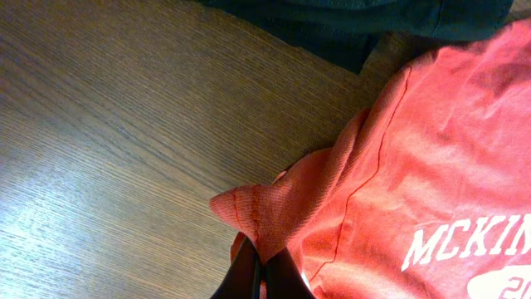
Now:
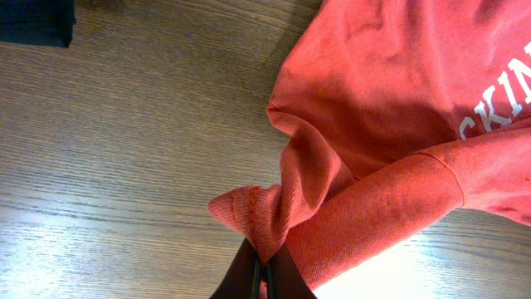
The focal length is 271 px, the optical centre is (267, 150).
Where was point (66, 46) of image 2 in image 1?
[358, 74]
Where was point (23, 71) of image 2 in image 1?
[278, 72]
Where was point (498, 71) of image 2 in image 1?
out of view
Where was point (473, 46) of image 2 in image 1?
out of view
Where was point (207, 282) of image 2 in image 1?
out of view
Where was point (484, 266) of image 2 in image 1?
out of view
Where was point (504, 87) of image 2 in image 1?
out of view
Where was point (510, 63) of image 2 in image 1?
out of view
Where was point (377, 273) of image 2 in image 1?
out of view
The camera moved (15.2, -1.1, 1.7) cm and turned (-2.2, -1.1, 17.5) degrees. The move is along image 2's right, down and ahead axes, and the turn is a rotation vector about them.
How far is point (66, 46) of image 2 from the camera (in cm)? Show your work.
Match in image 1: (358, 74)
Lens distortion: small
With the camera's turn undone = (358, 74) rotated by (2.2, 1.1, -17.5) degrees = (336, 37)
Parallax in x = 336 - 66 = 270 px
Pixels from centre = 336 - 267 = 69 px
Depth = (focal length * move right - pixels from centre * move ahead) / parallax = (271 * 15.2 - 69 * 1.7) / 270 = (4119.2 - 117.3) / 270 = 4001.9 / 270 = 14.8 cm
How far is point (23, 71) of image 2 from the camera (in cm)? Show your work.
Match in image 1: (278, 72)
Lens distortion: small
With the camera's turn undone = (278, 72) rotated by (2.2, 1.1, -17.5) degrees = (257, 60)
Parallax in x = 257 - 23 = 234 px
Pixels from centre = 257 - 267 = -10 px
Depth = (focal length * move right - pixels from centre * move ahead) / parallax = (271 * 15.2 - (-10) * 1.7) / 234 = (4119.2 - (-17)) / 234 = 4136.2 / 234 = 17.7 cm
